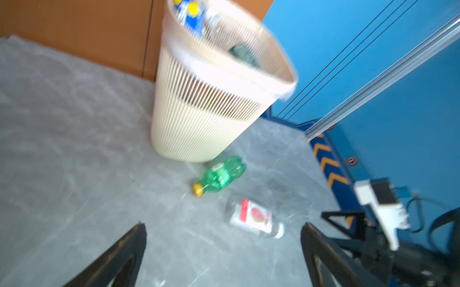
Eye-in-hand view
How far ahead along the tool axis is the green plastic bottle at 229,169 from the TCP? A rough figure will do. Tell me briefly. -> Roughly 28 centimetres.
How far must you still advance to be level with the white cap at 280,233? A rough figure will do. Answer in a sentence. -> I'd say 21 centimetres.
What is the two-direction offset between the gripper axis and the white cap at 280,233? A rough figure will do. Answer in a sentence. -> Go 15 centimetres right and 31 centimetres down.
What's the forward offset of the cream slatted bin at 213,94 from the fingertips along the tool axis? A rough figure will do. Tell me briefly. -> 19 centimetres.
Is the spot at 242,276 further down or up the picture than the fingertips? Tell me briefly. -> In the picture, the spot at 242,276 appears further down.
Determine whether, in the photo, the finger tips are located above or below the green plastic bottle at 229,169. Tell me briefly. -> In the photo, the finger tips are below the green plastic bottle at 229,169.
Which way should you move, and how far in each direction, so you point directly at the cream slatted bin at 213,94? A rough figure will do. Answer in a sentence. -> That's 1 centimetre left and 4 centimetres up.
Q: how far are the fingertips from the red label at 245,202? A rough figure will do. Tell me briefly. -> 34 centimetres in a straight line.
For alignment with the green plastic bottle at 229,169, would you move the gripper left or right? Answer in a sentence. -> I'm going with right.
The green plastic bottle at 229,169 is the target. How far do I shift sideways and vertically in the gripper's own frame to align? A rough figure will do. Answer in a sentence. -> It's 2 centimetres right and 17 centimetres down.
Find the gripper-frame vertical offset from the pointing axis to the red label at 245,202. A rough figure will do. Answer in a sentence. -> Go 23 centimetres down.
